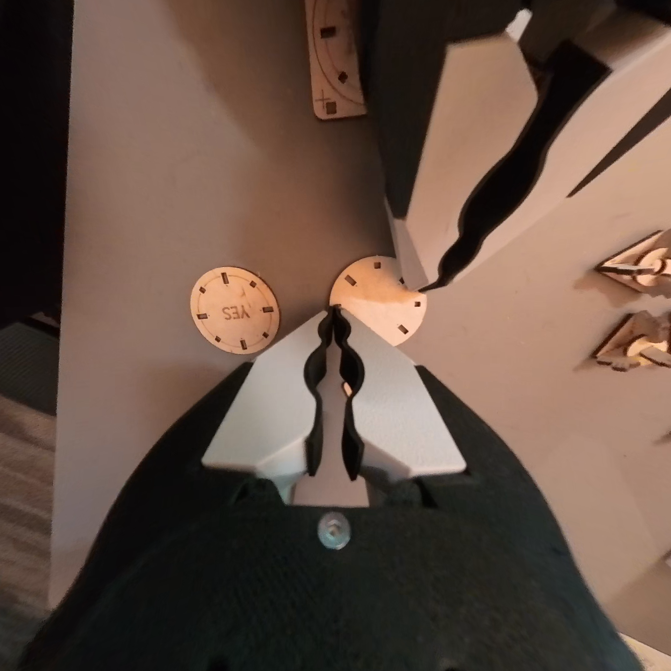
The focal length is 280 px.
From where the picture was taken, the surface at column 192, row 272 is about 161 mm away.
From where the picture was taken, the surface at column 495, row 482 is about 61 mm away.
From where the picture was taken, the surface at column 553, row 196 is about 92 mm away.
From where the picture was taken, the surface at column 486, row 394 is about 173 mm away.
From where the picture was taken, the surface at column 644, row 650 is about 251 mm away.
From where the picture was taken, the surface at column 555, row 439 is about 181 mm away.
